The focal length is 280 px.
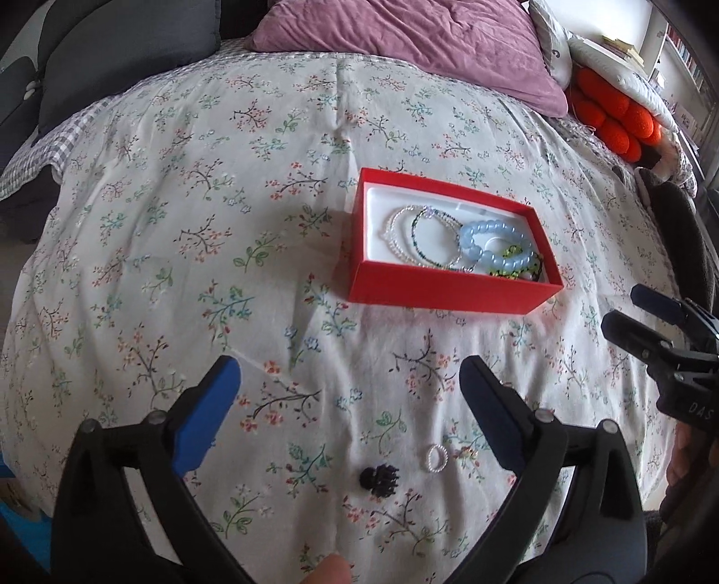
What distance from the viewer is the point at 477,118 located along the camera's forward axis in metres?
0.342

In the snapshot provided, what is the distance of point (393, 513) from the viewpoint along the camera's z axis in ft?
0.450

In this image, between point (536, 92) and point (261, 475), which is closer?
point (261, 475)

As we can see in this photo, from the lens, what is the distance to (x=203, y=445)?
7.1 cm

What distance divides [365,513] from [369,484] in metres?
0.022

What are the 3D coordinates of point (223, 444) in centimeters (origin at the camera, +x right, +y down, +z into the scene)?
(-8.2, 10.6, 14.6)

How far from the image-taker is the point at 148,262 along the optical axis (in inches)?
8.05

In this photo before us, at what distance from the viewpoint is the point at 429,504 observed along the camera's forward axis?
0.465 feet

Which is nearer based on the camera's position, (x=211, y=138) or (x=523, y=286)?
(x=523, y=286)

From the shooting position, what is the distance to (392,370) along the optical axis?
19.0 centimetres

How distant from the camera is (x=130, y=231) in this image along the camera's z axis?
22.9 centimetres

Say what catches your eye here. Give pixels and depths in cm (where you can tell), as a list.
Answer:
- floral bedspread (179, 224): 22.3 cm
- small pearl ring (435, 458)

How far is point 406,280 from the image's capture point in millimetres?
179

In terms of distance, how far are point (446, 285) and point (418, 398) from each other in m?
0.082

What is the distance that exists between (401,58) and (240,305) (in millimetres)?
577

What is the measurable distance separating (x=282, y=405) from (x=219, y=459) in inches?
2.39

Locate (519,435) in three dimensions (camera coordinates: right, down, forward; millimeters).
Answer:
(51, 45, 61)

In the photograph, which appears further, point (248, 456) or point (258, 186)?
point (258, 186)
